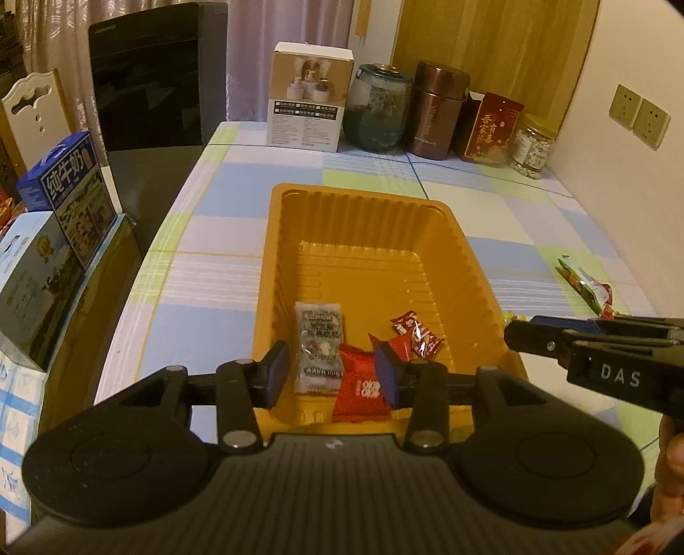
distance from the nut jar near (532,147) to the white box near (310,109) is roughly 51.1 cm
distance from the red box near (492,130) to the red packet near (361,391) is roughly 60.8 cm
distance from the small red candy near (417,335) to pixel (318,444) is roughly 24.9 cm
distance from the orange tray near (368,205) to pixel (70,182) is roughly 66.9 cm
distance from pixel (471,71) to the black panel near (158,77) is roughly 71.8 cm
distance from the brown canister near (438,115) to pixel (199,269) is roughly 51.1 cm
